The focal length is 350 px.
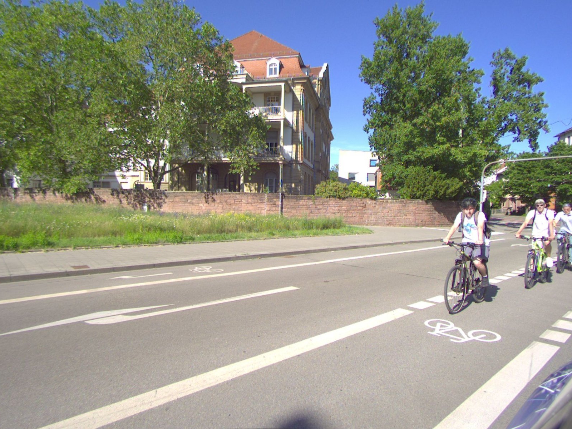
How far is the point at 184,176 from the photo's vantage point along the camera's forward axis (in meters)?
43.7

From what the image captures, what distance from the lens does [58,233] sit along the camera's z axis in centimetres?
1136

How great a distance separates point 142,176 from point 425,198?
173 feet

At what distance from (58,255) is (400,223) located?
86.8 feet

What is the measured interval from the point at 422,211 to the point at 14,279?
2987 centimetres

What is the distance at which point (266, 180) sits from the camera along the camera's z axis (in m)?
42.1

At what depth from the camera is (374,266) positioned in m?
9.94

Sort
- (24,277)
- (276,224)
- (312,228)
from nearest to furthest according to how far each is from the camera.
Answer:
1. (24,277)
2. (276,224)
3. (312,228)

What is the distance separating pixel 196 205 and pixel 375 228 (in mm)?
14568

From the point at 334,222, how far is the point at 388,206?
10.4m

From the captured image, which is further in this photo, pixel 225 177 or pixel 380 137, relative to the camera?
pixel 225 177

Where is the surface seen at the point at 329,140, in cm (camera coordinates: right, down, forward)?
(896, -1472, 7388)

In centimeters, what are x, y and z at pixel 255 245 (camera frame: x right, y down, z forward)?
(-116, 110, 1318)

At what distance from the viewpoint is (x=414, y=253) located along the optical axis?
13273 mm

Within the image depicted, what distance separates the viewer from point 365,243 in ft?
50.9

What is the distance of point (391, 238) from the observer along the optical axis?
1806cm

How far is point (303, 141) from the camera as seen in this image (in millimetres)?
41461

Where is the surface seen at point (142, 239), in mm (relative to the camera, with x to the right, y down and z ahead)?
(-4897, 815, 11856)

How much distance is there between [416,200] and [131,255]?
26.5 metres

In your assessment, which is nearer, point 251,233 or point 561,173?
point 251,233

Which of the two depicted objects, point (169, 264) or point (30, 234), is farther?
point (30, 234)

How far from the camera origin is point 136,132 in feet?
99.2

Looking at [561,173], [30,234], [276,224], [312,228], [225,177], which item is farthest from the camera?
[561,173]
